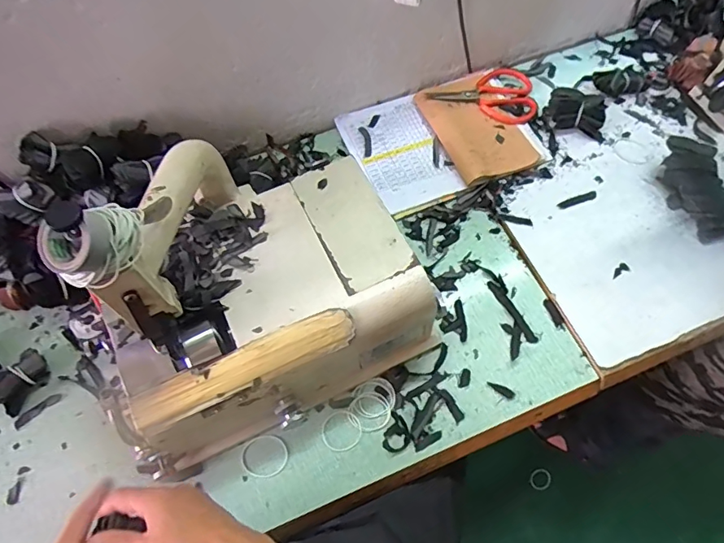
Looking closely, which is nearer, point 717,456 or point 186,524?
point 186,524

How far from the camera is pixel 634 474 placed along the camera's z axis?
4.034ft

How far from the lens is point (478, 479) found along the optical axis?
48.10 inches

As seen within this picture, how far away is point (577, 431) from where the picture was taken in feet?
4.062

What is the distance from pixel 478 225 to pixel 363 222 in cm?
23.6

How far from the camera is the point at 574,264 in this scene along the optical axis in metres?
0.704

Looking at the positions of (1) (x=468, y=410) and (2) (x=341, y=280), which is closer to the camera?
(2) (x=341, y=280)

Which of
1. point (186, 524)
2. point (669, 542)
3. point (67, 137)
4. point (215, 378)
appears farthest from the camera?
point (669, 542)

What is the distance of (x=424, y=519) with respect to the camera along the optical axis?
1.932 feet

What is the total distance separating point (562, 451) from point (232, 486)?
0.954 m

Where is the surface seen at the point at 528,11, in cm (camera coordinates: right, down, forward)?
(27.5, -43.0, 81.7)

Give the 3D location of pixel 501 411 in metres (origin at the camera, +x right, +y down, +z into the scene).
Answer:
(0.175, 0.176, 0.621)

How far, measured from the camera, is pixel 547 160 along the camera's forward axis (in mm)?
784

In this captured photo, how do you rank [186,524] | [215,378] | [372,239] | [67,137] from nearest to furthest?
[186,524] → [215,378] → [372,239] → [67,137]

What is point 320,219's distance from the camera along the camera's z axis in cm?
58.8

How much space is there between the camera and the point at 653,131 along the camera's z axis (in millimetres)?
817

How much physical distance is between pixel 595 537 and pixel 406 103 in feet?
3.672

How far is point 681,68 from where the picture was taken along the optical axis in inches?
33.12

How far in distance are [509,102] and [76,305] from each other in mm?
735

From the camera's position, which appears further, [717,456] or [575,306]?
[717,456]

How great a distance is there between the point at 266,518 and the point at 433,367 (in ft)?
0.883

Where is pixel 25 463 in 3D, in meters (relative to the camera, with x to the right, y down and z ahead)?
(-0.406, 0.232, 0.596)

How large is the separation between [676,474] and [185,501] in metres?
1.249
